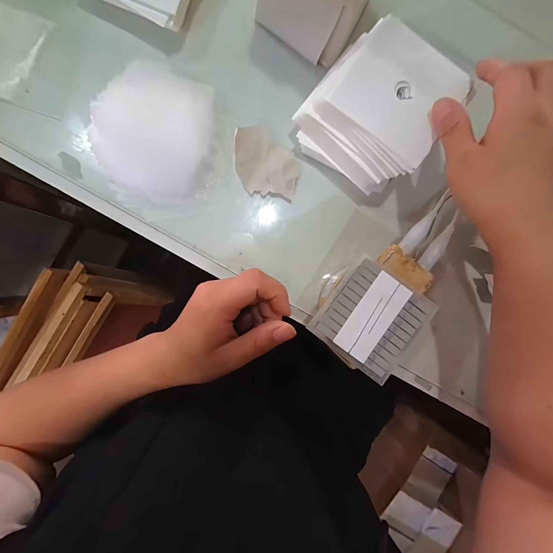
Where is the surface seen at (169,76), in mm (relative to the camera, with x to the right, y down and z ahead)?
(-110, -204, 272)

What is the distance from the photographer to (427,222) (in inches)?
10.04

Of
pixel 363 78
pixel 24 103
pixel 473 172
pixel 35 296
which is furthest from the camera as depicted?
pixel 35 296

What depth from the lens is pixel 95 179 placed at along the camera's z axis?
27.2 cm

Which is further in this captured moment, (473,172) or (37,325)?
(37,325)

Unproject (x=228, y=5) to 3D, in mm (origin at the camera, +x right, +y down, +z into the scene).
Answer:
(-51, -287, 285)

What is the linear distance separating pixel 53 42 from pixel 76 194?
15.1cm

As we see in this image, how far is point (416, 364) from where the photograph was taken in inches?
12.04

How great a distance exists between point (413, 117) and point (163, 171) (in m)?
0.24

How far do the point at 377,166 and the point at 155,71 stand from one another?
244 millimetres

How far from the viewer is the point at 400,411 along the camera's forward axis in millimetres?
792

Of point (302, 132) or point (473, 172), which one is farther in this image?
point (302, 132)

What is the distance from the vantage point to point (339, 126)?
241mm

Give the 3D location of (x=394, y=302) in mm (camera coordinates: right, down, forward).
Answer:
(109, 24, 248)

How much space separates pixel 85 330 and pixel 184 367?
495mm

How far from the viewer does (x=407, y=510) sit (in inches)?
29.16

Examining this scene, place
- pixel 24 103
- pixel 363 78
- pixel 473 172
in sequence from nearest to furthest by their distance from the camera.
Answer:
pixel 473 172
pixel 363 78
pixel 24 103

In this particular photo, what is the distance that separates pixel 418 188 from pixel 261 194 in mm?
176

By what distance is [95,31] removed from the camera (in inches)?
10.75

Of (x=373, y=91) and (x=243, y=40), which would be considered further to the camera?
(x=243, y=40)

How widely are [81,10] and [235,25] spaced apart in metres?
0.16

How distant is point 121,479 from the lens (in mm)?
165

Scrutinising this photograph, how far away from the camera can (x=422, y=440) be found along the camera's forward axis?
2.115 ft
